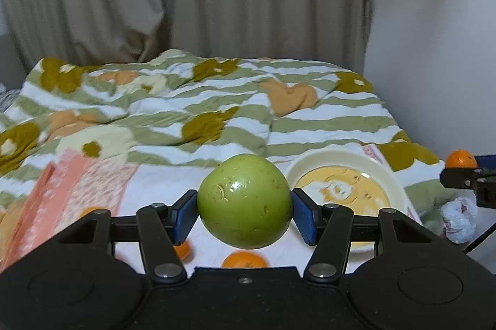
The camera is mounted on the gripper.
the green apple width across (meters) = 0.050
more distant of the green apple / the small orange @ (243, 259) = small orange
